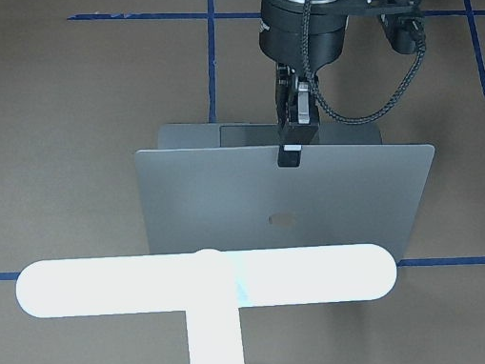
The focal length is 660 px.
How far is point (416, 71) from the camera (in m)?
0.968
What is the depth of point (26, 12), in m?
0.984
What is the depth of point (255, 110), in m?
0.931
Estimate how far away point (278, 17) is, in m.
0.536
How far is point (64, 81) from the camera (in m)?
0.939
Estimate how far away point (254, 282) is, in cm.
48.0
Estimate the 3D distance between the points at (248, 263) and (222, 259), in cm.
2.0
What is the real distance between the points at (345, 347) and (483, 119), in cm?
39.3
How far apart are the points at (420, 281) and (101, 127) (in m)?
0.479
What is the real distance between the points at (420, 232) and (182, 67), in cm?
41.1
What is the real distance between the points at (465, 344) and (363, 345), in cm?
12.6
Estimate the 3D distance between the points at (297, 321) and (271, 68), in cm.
37.5
